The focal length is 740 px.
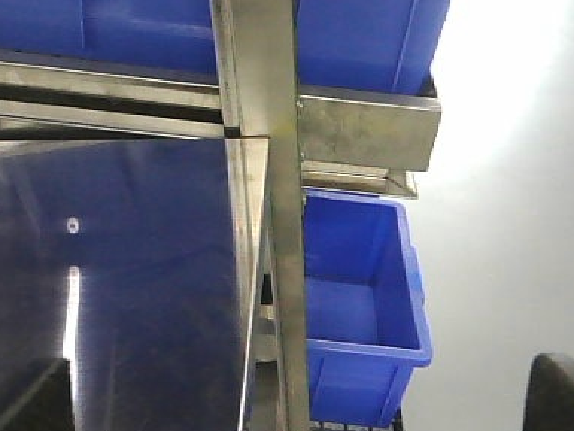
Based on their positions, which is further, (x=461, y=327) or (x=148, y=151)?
(x=461, y=327)

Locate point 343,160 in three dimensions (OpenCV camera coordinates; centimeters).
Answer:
(5.6, -5.5, 72.8)

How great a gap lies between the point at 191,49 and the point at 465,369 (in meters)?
1.065

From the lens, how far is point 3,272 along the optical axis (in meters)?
0.510

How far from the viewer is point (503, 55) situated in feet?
8.902

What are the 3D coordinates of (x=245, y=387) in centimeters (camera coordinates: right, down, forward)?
(-2.4, 9.7, 41.6)

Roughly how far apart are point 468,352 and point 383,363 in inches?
25.21

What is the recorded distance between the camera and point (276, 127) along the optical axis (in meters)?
0.644

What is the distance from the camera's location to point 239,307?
18.62 inches

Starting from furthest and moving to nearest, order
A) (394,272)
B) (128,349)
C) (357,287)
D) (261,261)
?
1. (357,287)
2. (394,272)
3. (261,261)
4. (128,349)

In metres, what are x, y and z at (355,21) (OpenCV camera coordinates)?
(0.063, -0.180, 0.687)

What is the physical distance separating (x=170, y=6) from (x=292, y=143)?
171 millimetres

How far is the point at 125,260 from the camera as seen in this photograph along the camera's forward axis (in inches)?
20.40

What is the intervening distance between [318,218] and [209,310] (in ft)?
2.690

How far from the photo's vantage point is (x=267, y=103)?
0.630m

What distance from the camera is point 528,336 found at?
1.612 meters

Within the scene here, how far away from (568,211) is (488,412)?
0.761 meters

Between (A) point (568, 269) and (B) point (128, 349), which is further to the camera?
(A) point (568, 269)

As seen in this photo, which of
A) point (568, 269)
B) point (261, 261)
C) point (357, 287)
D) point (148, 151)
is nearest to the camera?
point (261, 261)

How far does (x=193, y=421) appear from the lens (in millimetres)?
400

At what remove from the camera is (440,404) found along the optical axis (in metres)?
1.462

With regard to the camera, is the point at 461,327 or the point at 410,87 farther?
the point at 461,327

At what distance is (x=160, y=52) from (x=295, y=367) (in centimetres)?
37.1
